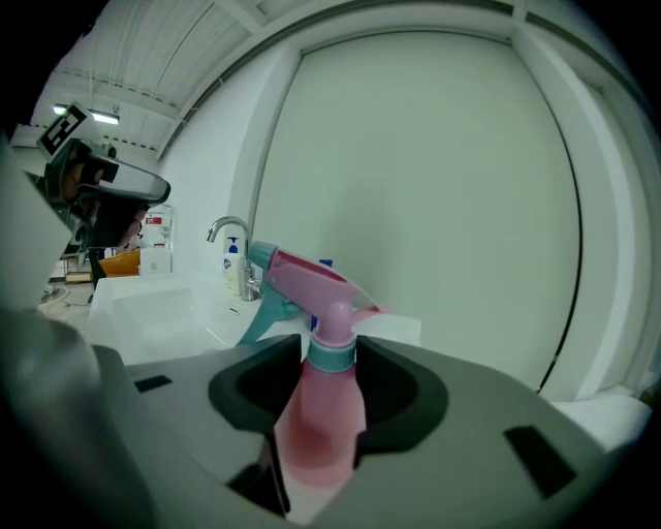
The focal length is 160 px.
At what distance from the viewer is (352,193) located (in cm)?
52.8

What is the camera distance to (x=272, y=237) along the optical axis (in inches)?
26.49

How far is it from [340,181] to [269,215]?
1.180ft

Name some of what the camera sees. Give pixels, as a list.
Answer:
- pink spray bottle (324,413)

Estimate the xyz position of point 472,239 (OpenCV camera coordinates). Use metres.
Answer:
(0.435, -0.070, 0.383)

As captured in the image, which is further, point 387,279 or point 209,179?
point 209,179

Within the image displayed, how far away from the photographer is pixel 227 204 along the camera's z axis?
0.595m

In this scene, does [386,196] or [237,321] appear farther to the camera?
[386,196]

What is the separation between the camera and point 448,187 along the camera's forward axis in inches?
15.94

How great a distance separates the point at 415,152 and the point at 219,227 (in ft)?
2.154

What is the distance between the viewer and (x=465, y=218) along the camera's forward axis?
390mm

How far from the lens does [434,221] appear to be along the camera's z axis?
1.407 feet

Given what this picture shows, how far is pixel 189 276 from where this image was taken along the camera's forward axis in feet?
2.030

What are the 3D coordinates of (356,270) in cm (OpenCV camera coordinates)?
(8.6, 2.9, 52.6)

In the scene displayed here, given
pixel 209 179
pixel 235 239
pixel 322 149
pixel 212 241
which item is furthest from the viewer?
pixel 209 179

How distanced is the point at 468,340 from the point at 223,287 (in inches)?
34.18

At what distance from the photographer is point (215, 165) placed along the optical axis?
2.126 ft

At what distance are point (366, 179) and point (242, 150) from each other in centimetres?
59.3
